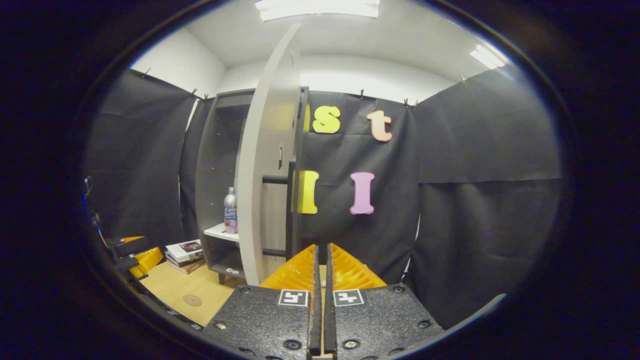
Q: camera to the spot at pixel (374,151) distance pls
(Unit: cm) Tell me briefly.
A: Roughly 118.4 cm.
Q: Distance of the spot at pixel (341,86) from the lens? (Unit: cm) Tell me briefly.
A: I'd say 125.6 cm.
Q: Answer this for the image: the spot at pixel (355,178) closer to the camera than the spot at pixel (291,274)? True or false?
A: false
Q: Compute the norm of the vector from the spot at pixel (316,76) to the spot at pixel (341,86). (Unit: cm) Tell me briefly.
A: Looks like 30.1 cm.
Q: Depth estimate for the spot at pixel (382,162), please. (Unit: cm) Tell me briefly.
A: I'd say 115.1 cm.
